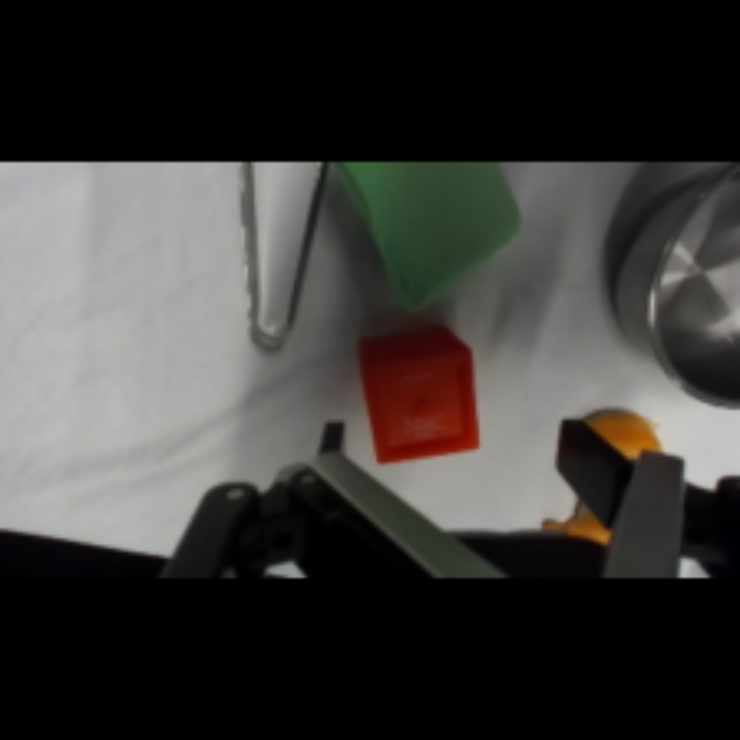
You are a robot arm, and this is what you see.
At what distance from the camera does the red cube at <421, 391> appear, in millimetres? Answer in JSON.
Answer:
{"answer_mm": 204}
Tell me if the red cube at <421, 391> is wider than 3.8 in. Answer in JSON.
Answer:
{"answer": false}
